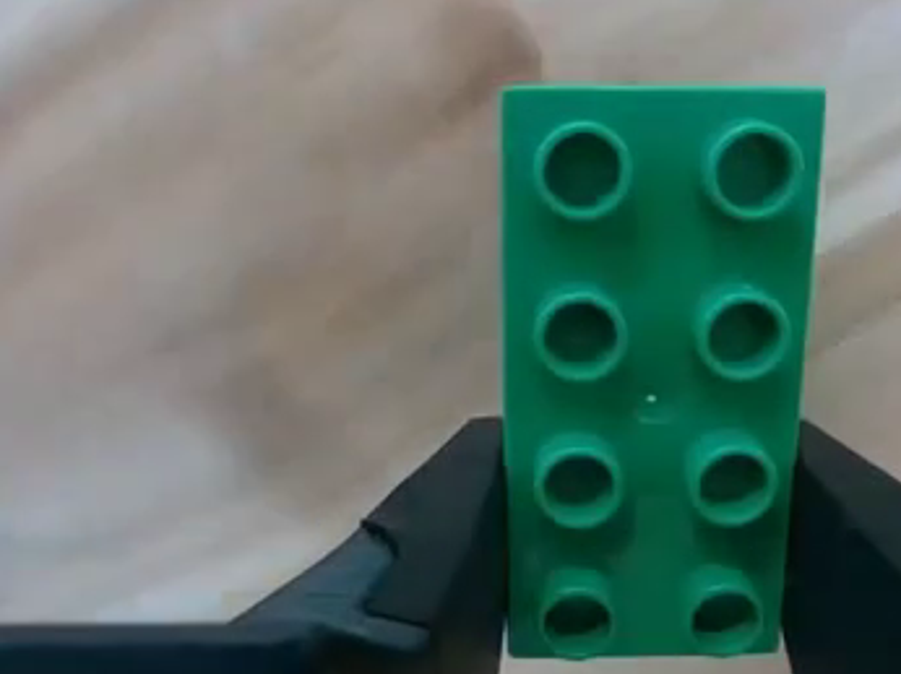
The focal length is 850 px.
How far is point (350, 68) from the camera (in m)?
0.129
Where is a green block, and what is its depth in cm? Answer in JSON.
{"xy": [662, 178], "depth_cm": 8.1}
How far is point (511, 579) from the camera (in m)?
0.091
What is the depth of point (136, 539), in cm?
14.4
